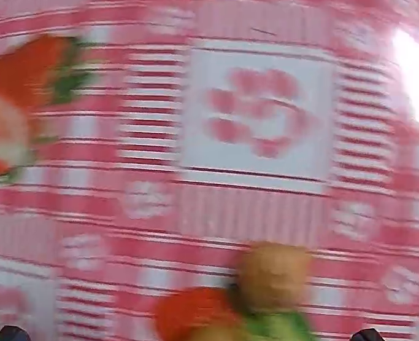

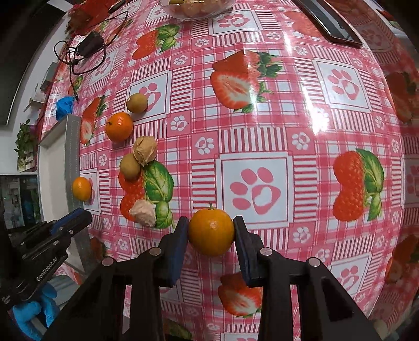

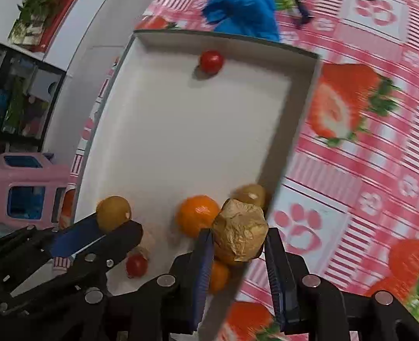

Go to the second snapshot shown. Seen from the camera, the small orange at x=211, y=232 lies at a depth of 10.3 centimeters.
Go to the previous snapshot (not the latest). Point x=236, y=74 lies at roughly 15.3 centimeters from the camera.
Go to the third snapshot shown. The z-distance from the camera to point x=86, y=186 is 26.7 centimeters.
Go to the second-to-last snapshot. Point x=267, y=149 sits 14.8 centimeters from the camera.
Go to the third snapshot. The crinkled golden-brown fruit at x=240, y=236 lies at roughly 11.3 centimeters from the camera.
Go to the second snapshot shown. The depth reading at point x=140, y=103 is 16.4 centimeters.
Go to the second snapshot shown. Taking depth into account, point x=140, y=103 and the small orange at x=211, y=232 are 16.2 centimeters apart.
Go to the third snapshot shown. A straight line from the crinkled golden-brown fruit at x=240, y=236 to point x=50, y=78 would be 156.5 centimeters long.
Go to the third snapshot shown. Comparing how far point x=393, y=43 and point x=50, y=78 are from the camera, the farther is point x=50, y=78.
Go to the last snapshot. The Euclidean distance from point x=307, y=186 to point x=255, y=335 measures 15.6 centimeters.
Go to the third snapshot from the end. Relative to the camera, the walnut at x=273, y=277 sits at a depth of 14.4 centimeters.
